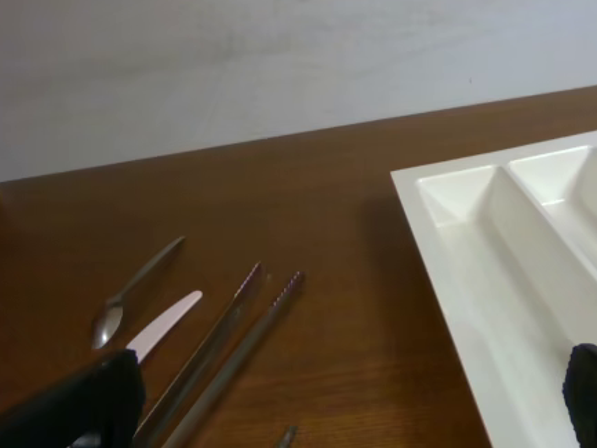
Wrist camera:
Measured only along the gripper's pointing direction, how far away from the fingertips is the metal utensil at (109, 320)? About 0.211 metres
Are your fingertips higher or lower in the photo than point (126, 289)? Lower
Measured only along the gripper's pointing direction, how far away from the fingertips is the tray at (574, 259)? About 0.171 metres
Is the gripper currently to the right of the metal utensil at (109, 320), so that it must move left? Yes
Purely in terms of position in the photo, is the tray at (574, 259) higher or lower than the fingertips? Higher
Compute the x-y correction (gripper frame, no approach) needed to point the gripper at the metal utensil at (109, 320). Left by 0.199 metres, down by 0.163 metres
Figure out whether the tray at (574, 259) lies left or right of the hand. Right
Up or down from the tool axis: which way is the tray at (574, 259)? Down
